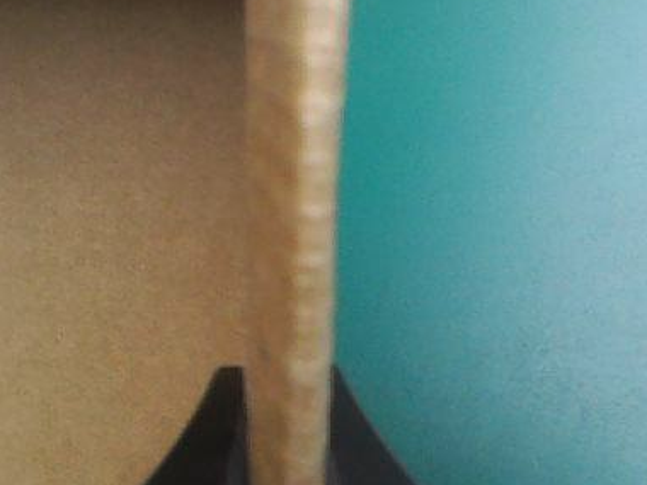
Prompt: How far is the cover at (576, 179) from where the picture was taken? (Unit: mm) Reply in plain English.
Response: The cover at (576, 179) appears at a camera distance of 455 mm.

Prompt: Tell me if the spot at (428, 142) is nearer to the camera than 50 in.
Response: yes

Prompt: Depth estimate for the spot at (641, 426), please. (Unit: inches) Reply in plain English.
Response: Seen from the camera, the spot at (641, 426) lies at a depth of 15.8 in.

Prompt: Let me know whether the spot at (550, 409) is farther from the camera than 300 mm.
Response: yes

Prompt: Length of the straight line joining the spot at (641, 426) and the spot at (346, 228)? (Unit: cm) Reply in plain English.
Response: Between the spot at (641, 426) and the spot at (346, 228), the distance is 18.2 cm.

